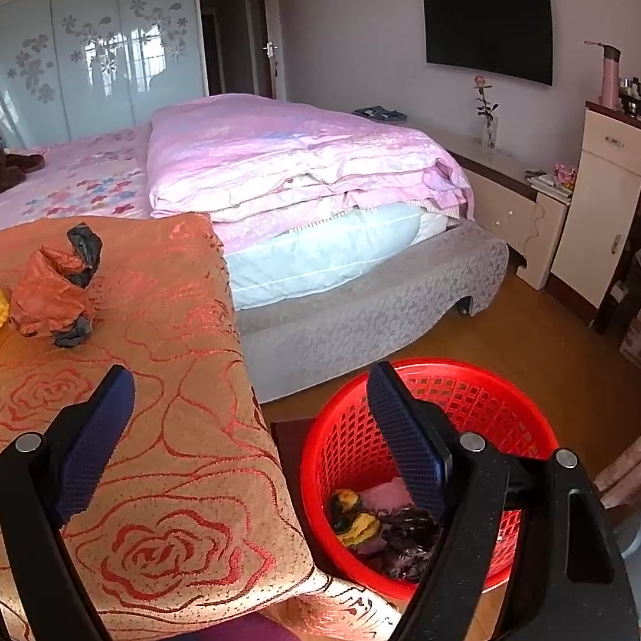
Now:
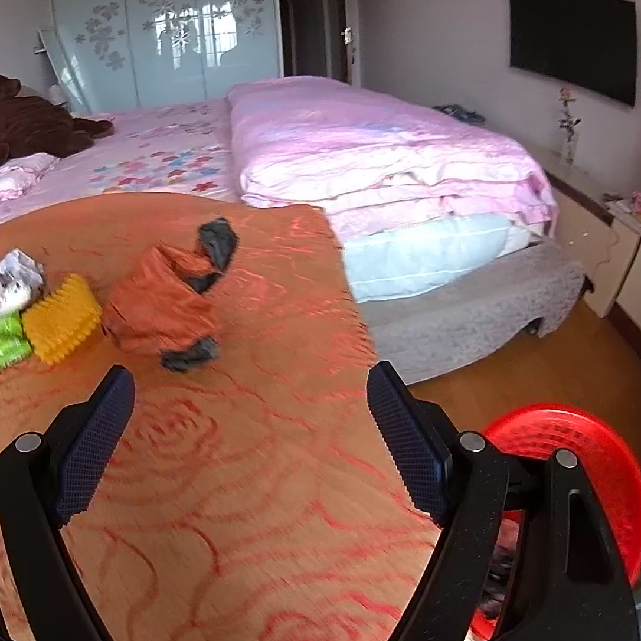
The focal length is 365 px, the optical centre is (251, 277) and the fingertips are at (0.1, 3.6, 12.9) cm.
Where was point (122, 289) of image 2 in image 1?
[20, 287]
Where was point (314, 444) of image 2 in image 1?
[164, 393]
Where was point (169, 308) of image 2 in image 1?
[52, 297]
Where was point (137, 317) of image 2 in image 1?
[32, 308]
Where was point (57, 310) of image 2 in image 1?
out of view
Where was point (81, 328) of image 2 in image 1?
out of view
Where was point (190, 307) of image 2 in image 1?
[67, 294]
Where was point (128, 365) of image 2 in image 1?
[32, 347]
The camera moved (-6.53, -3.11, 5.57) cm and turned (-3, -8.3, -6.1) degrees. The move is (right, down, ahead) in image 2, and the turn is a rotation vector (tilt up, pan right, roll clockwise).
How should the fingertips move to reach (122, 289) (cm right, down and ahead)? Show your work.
Same point in image 1: (20, 287)
Lens distortion: too large to triangulate
Depth by eye: about 21.7 cm
Right of the camera: about -8.0 cm
Down from the camera: about 0.8 cm
From the fingertips = (right, down, depth) - fingertips = (-8.0, 0.8, 21.7) - (0.1, 3.6, 12.9) = (-8.1, -2.8, 8.8) cm
Between the fingers? no
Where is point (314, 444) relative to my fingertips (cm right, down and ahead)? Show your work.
Same point in image 1: (164, 393)
Lens distortion: too large to triangulate
Depth by eye: about 17.8 cm
Right of the camera: about 3.4 cm
Down from the camera: about 8.9 cm
From the fingertips = (right, down, depth) - fingertips = (3.4, 8.9, 17.8) - (0.1, 3.6, 12.9) = (3.3, 5.3, 4.9) cm
Between the fingers? no
